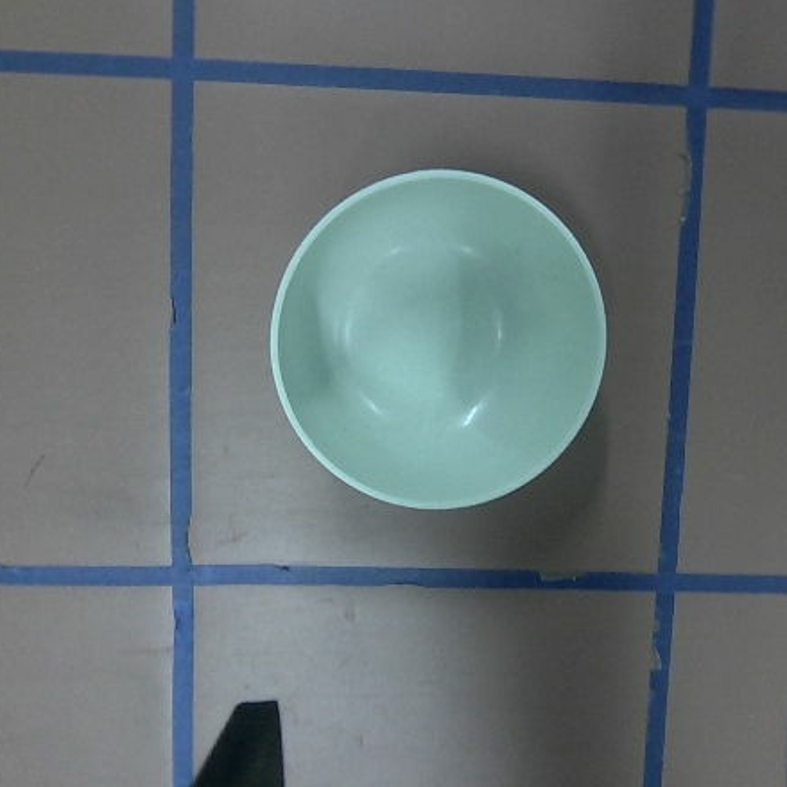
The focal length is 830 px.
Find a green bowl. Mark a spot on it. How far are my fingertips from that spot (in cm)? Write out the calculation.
Where the fingertips would meet: at (530, 715), depth ≈ 16.0 cm
Green bowl: at (438, 337), depth ≈ 39.4 cm
Ahead = object depth - fingertip depth = 39.4 - 16.0 = 23.4 cm
Right of the fingertips ≈ -2.5 cm
Down from the fingertips ≈ -9.5 cm
Distance = √(ahead² + right² + down²) = √(23.4² + (-2.5)² + (-9.5)²) = 25.4 cm
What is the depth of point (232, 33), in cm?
38.3
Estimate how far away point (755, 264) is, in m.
0.409
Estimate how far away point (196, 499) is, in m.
0.406
